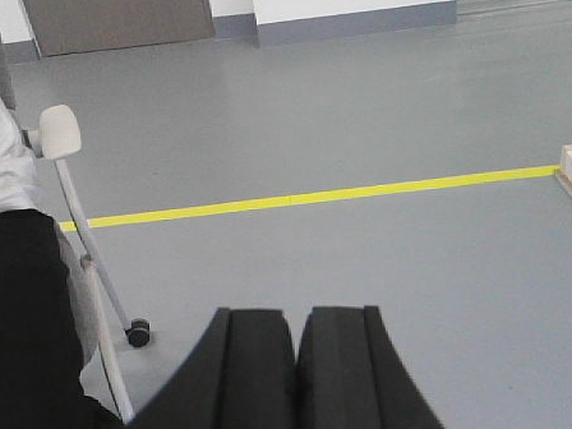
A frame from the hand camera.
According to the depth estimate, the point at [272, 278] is 1.57 m from the camera.
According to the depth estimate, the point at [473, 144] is 2.00 m from the camera.
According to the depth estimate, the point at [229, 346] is 0.11 m from the camera.
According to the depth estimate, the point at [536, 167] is 1.83 m from the camera.
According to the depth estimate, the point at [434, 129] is 2.12 m from the camera.
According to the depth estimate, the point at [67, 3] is 3.21 m from the camera.
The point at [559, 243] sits 1.54 m from the camera.
